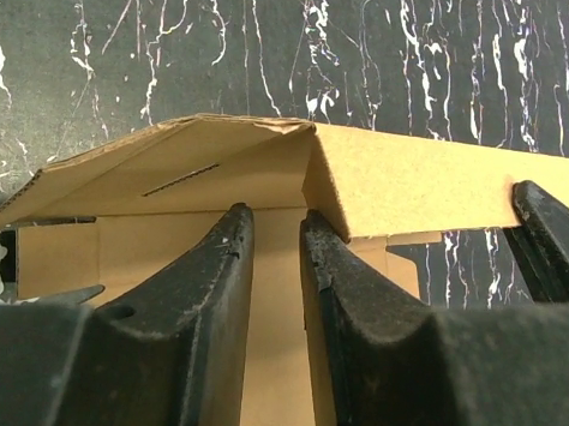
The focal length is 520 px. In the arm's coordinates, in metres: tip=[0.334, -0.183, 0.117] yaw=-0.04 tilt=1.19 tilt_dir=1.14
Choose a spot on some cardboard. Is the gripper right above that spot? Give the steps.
Cardboard: at (395, 187)
Where the gripper would land: (274, 219)
Offset right in the image ≈ 0.017 m
Offset up in the image ≈ 0.008 m
Image right, in the arm's axes = (cos(yaw), sin(yaw)) = (cos(-0.04), sin(-0.04)) = (0.999, -0.040)
Image up, in the arm's axes = (-sin(yaw), cos(yaw)) = (0.040, 0.999)
Move = offset right × image right + offset up × image up = 0.017 × (0.999, -0.040) + 0.008 × (0.040, 0.999) = (0.017, 0.007) m
Goal = tip + move = (0.334, -0.183) + (0.017, 0.007) = (0.351, -0.176) m
Distance to move = √(0.017² + 0.007²) = 0.018 m
Lined up (within 0.02 m)? 0.018 < 0.02, so yes
